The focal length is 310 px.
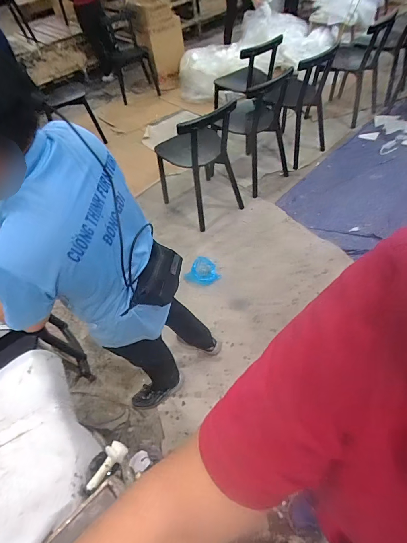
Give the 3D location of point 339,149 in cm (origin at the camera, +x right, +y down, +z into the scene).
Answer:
(111.9, -100.7, 256.1)

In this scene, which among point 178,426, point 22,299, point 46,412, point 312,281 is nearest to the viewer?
point 22,299

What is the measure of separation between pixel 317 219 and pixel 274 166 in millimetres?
808

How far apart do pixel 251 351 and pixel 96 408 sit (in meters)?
0.844

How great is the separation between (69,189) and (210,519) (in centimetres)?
57.4

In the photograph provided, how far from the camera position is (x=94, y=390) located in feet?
5.426

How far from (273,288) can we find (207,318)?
43.6 cm

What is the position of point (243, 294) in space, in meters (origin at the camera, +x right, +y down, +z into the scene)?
(0.239, 0.139, 1.878)

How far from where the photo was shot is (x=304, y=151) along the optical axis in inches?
100.45

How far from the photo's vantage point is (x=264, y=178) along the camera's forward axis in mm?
2586

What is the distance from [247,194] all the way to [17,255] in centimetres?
211.1

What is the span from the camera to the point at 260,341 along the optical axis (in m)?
1.662

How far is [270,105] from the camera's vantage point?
2090 mm

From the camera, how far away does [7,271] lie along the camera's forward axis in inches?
21.72

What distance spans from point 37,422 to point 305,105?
2639 mm

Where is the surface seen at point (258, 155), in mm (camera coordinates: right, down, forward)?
(492, -1031, 2769)

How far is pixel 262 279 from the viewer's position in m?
1.919

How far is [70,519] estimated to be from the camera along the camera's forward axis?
2.325 feet

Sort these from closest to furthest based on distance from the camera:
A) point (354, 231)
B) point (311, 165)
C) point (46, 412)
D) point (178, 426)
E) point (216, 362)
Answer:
point (46, 412) < point (178, 426) < point (216, 362) < point (354, 231) < point (311, 165)

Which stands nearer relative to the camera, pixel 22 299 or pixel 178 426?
pixel 22 299

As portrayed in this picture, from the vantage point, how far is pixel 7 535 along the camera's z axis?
681 millimetres

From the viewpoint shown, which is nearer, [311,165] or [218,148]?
[218,148]

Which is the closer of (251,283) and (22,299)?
(22,299)
